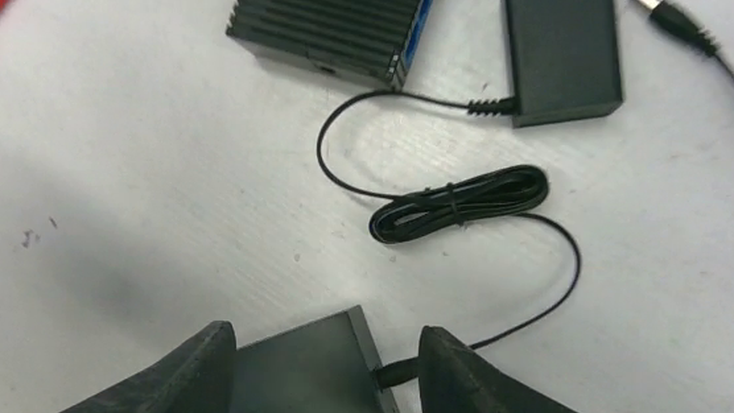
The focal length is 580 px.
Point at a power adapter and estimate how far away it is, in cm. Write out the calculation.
Pixel: (560, 8)
Opposite edges: (507, 46), (615, 36)
Size in the image = √((615 − 507)² + (46 − 36)²) = 108 px
True size ≈ 3.4 cm
Distance from the camera = focal length × true size / size in the image = 580 × 3.4 / 108 = 18.3 cm
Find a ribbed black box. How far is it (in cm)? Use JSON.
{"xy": [330, 9], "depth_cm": 20.2}
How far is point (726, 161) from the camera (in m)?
0.20
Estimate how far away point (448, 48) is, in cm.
21.9
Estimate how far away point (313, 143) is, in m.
0.23
